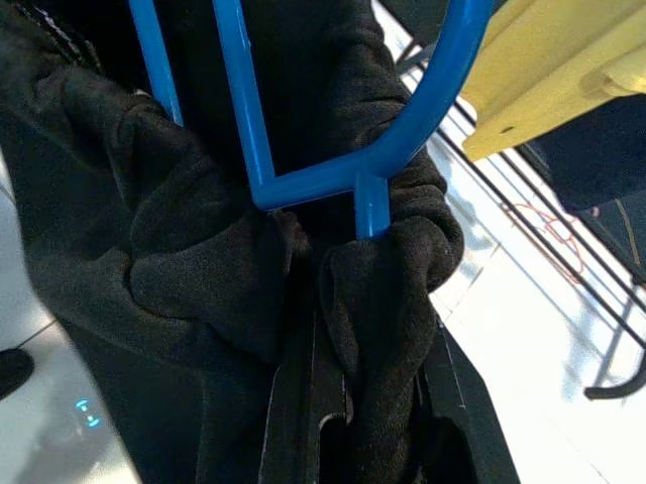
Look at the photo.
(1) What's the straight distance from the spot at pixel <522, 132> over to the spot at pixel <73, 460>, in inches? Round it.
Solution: Straight line: 36 inches.
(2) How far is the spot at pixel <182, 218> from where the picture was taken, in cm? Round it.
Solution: Maybe 10 centimeters.
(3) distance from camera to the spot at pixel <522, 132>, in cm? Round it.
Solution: 75 centimeters from the camera.
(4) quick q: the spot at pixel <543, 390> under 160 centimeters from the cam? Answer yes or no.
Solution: Yes
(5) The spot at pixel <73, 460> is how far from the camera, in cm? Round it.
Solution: It's about 60 centimeters away.
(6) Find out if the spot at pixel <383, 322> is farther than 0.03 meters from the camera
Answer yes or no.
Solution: Yes
